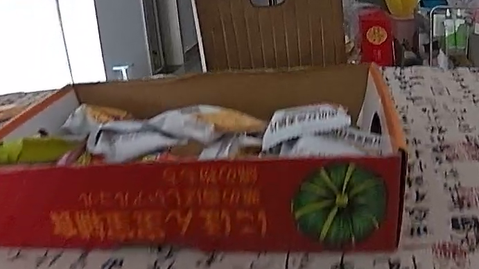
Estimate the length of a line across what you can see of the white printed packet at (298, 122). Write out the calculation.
True size ≈ 5.9 cm
Opposite edges: (264, 133), (344, 108)
Size in the image = √((344 − 264)² + (133 − 108)²) = 84 px
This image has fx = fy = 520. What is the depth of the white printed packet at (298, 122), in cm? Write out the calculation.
Distance = focal length × true size / size in the image = 520 × 5.9 / 84 = 36.5 cm
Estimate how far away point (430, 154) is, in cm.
45.5
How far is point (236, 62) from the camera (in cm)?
127.8
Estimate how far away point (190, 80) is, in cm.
51.7
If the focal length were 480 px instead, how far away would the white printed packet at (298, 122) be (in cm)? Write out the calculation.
Distance = focal length × true size / size in the image = 480 × 5.9 / 84 = 33.7 cm
